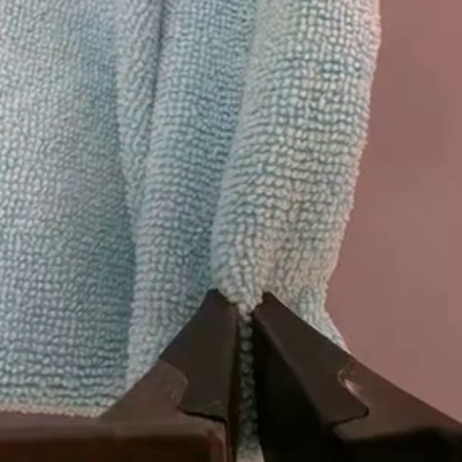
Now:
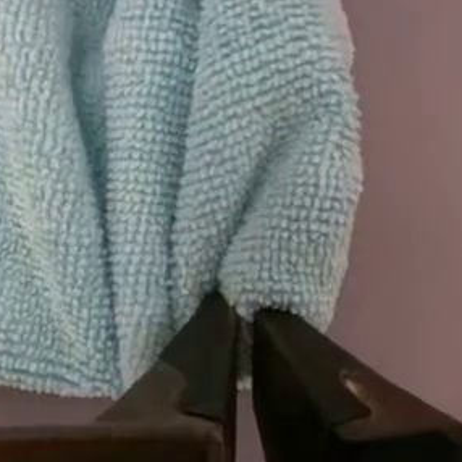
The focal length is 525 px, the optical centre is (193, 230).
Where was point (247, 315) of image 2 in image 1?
on the gripper
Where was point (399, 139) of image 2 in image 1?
[447, 358]
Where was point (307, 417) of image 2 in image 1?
on the gripper
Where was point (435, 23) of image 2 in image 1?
out of view
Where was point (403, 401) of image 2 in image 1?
on the gripper
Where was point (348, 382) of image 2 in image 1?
on the gripper
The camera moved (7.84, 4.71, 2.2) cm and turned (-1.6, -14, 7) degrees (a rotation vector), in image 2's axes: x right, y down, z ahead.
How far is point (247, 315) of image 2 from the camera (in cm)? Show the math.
In image 1: it moves with the camera, so can't triangulate
Depth ~ 9.6 cm
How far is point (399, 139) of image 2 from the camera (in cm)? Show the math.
In image 1: (447, 358)
Lens distortion: small
With the camera's turn undone = (447, 358) rotated by (1.6, 14, -7) degrees = (644, 318)
Parallax in x = 644 - 399 = 245 px
Pixels from centre = 644 - 193 = 451 px
Depth = (focal length * move right - pixels from centre * move ahead) / parallax = (525 * 7.84 - 451 * 2.2) / 245 = (4116 - 992.2) / 245 = 3123.8 / 245 = 12.8 cm
